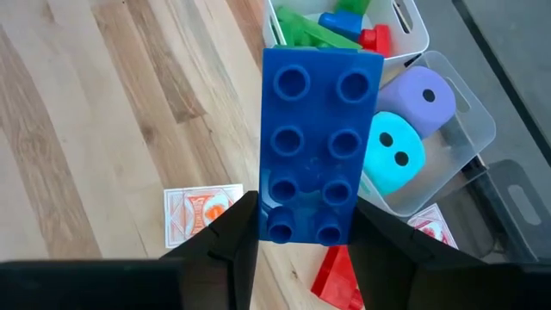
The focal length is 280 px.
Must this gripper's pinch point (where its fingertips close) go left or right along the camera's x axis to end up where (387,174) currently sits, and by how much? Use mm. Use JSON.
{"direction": "right", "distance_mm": 113}

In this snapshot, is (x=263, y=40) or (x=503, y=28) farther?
(x=503, y=28)

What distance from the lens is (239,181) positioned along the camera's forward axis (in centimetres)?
35.8

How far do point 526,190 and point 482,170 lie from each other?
0.067m

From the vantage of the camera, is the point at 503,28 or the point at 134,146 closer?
the point at 134,146

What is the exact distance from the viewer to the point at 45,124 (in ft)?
1.070

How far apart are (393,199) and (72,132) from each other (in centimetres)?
39.3

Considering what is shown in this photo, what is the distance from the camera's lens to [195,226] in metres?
0.318

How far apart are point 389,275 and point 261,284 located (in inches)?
11.80

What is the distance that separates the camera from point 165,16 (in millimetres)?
384

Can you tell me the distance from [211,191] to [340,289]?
19.0cm

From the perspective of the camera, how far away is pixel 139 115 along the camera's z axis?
350 mm

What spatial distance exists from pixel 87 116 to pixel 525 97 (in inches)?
87.56

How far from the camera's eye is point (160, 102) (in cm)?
35.8

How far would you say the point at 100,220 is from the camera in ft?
1.041

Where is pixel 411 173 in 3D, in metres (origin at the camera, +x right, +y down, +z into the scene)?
(0.153, 0.019, 0.312)

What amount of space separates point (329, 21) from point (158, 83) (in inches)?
9.95

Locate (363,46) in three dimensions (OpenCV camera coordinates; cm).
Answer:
(12.9, -16.1, 40.6)

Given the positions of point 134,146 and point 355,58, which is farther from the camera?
point 134,146

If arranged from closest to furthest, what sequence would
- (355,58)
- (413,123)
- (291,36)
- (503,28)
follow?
(355,58) → (413,123) → (291,36) → (503,28)

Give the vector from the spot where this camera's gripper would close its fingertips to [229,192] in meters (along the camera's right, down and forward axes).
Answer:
(-0.066, 0.025, 0.224)

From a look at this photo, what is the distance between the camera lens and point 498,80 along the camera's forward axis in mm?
1666

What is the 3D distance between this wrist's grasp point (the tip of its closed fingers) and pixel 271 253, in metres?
0.260

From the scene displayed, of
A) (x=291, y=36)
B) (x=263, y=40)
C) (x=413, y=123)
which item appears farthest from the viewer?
(x=263, y=40)

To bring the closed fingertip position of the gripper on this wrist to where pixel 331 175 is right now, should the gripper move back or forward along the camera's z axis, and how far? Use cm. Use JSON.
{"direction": "back", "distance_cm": 2.2}

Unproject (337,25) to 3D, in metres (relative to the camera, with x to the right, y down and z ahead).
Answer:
(0.088, -0.187, 0.396)

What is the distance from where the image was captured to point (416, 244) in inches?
2.58
